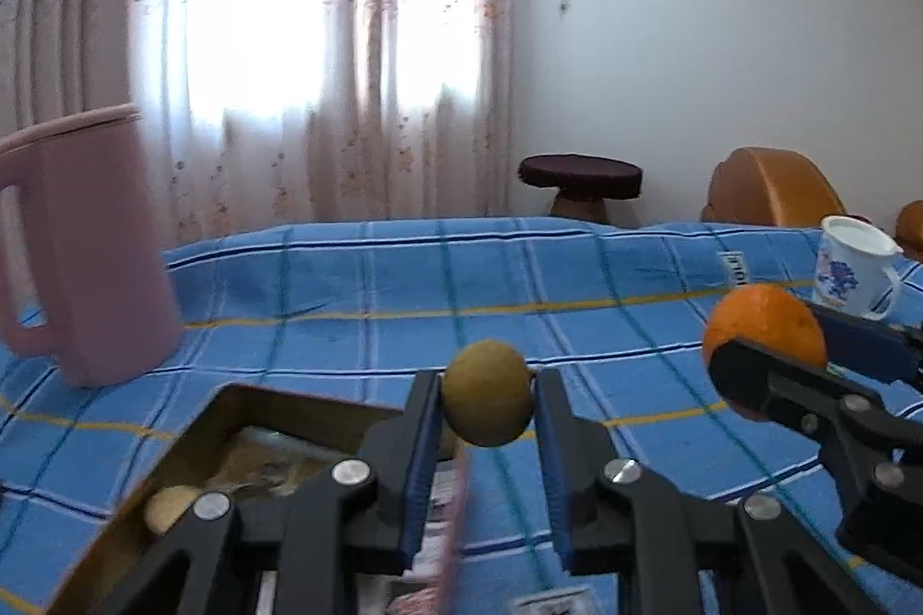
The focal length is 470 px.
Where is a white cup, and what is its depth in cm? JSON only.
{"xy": [857, 252], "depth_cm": 37.0}
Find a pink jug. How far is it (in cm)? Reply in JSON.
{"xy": [113, 324], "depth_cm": 28.0}
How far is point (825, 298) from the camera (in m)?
0.420
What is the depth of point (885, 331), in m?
0.117
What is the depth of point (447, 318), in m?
0.405
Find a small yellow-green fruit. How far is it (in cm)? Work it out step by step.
Pixel: (485, 383)
Edge pixels: (487, 339), (487, 446)
Size in the image = 446 - 339 = 107 px
Actual size ≈ 2.7 cm
Distance from the camera = focal length · actual size / size in the image = 470 · 2.7 / 107 = 11.9 cm
